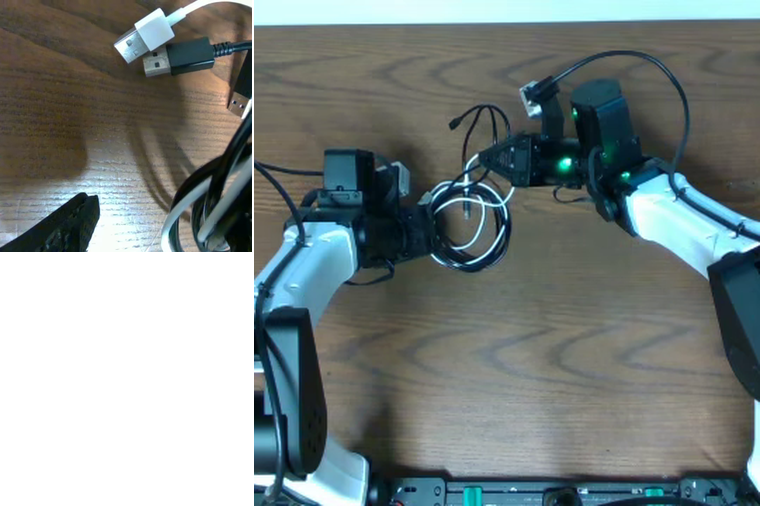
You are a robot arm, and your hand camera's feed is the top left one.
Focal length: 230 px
Which of pixel (56, 223) and pixel (85, 25) is at the front, depth-wise? Answer: pixel (56, 223)
In this image, which is closer: pixel (157, 38) or pixel (163, 214)? Answer: pixel (157, 38)
What's the z-distance of pixel (116, 60) from the camera (cm)? Answer: approx. 11.2 centimetres
How far is pixel (94, 103) from where the picture was taken (cm)? Answer: approx. 11.3 centimetres
At what distance from the camera does pixel (5, 150) appear (cm)? Answer: approx. 10.7 centimetres
